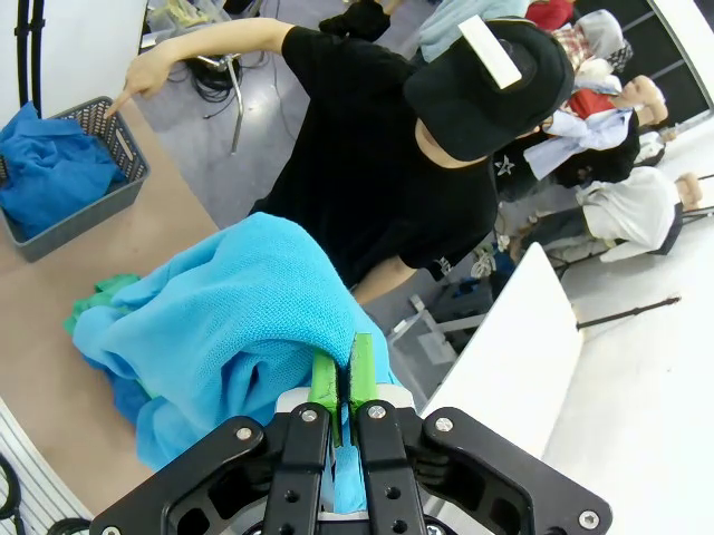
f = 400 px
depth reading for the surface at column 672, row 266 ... 8 feet
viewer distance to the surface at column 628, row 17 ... 13 feet
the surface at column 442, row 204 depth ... 2 feet
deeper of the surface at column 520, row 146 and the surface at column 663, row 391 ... the surface at column 520, row 146
